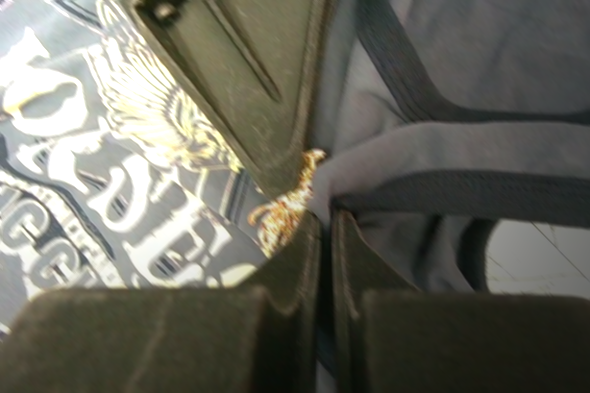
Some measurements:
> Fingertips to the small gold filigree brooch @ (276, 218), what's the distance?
1.9 cm.
